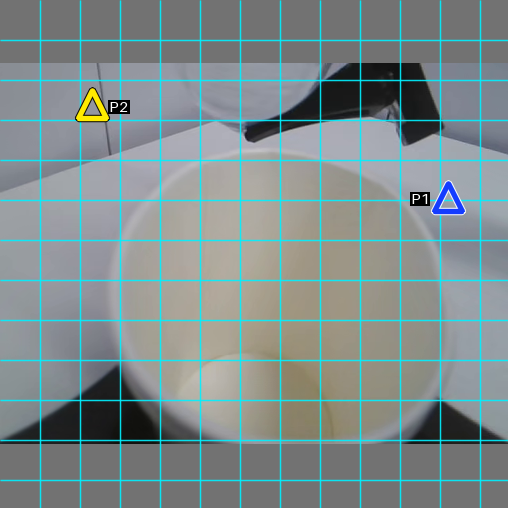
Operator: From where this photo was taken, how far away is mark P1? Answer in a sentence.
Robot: As far as I can tell, mark P1 is 0.421 m from the camera.
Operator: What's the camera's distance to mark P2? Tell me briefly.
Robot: Mark P2 is at a depth of 0.390 m.
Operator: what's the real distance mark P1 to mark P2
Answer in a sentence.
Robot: distance from mark P1 to mark P2 is roughly 0.380 m
